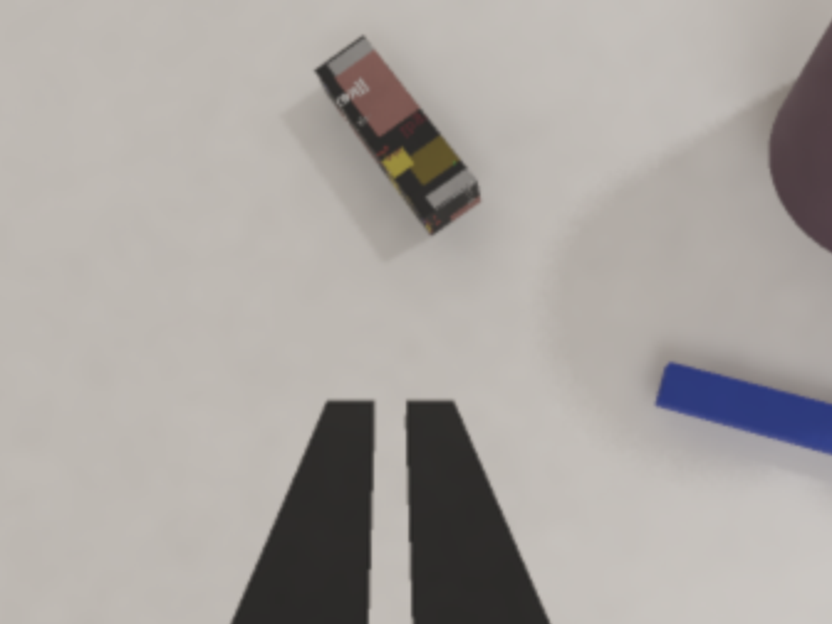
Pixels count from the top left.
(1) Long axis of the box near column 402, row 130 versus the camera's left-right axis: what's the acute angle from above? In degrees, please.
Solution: 56 deg
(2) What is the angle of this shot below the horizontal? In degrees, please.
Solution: 74 deg
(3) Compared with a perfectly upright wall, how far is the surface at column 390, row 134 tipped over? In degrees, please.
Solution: 90 deg
